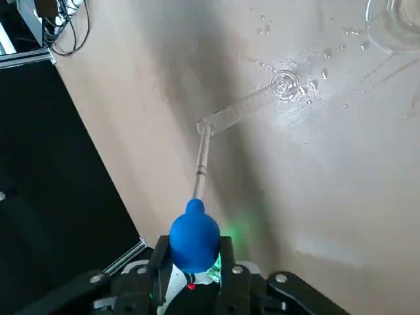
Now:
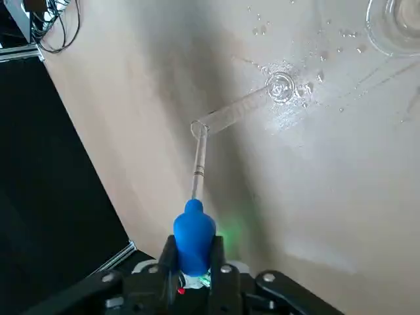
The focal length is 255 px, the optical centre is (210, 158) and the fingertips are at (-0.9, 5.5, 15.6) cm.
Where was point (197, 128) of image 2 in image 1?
[201, 127]
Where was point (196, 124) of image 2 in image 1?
[201, 123]
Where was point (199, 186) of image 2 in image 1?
[201, 186]
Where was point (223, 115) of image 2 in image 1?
[228, 113]
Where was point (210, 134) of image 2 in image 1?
[216, 132]
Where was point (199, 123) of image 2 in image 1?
[204, 122]
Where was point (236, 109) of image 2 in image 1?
[241, 107]
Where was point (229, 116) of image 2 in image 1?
[234, 115]
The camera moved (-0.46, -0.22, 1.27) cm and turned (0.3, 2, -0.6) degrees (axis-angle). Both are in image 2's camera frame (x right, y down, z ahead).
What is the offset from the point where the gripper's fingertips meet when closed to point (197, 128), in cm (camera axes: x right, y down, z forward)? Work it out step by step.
Match in image 1: (201, 127)
Lens distortion: small
Without the rotation = (201, 127) rotated by (-0.3, -2, 0.6) degrees = (192, 128)
Shift in x = 192 − 197 = -5 px, too small to triangulate
Estimated depth ≈ 35.4 cm
Right of the camera = (x − centre x) × depth ÷ focal length = (197 − 210) × 35.4 ÷ 255 = -1.8 cm
Down from the camera = (y − centre y) × depth ÷ focal length = (128 − 158) × 35.4 ÷ 255 = -4.2 cm
Offset = (right, down, depth) − fingertips = (-1.8, -4.2, 35.4) − (-0.9, 5.5, 15.6) = (-0.9, -9.7, 19.8) cm
Would the fingertips close on that exact spot? no
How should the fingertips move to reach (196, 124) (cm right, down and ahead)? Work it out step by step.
Match in image 1: (201, 123)
Lens distortion: small
Without the rotation = (201, 123) rotated by (-0.3, -2, 0.6) degrees = (192, 124)
Shift in x = 192 − 196 = -4 px, too small to triangulate
Estimated depth ≈ 35.0 cm
Right of the camera = (x − centre x) × depth ÷ focal length = (196 − 210) × 35.0 ÷ 255 = -1.9 cm
Down from the camera = (y − centre y) × depth ÷ focal length = (124 − 158) × 35.0 ÷ 255 = -4.7 cm
Offset = (right, down, depth) − fingertips = (-1.9, -4.7, 35.0) − (-0.9, 5.5, 15.6) = (-1.0, -10.2, 19.4) cm
Would the fingertips close on that exact spot? no
